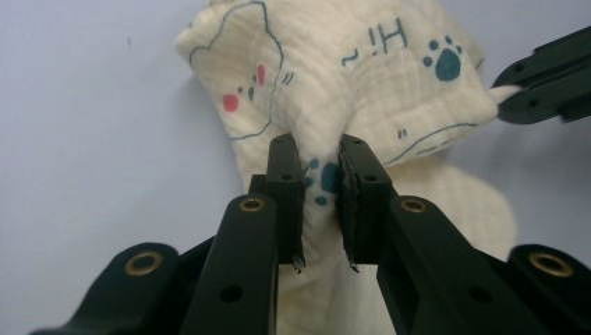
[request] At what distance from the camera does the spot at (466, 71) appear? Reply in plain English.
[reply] The distance from the camera to the spot at (466, 71) is 9 centimeters.
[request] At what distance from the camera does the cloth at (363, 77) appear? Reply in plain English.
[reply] The distance from the camera to the cloth at (363, 77) is 9 centimeters.
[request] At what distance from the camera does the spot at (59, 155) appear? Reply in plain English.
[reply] The distance from the camera to the spot at (59, 155) is 13 centimeters.
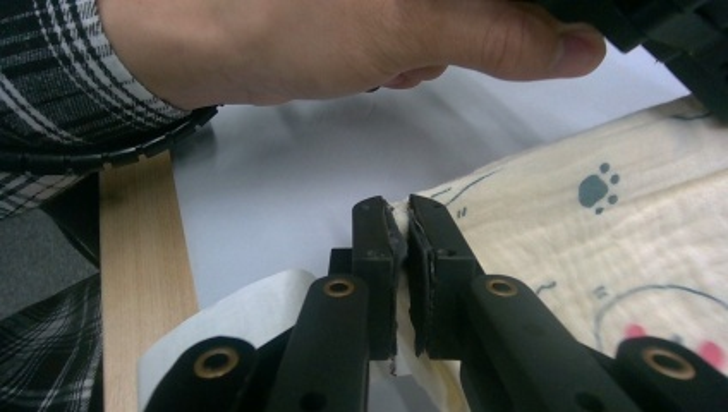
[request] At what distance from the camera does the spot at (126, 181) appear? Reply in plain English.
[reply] The distance from the camera to the spot at (126, 181) is 20 centimeters.
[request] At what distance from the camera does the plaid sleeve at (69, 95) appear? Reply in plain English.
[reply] The distance from the camera to the plaid sleeve at (69, 95) is 14 centimeters.
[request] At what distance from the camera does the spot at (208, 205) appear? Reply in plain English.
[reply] The distance from the camera to the spot at (208, 205) is 18 centimeters.
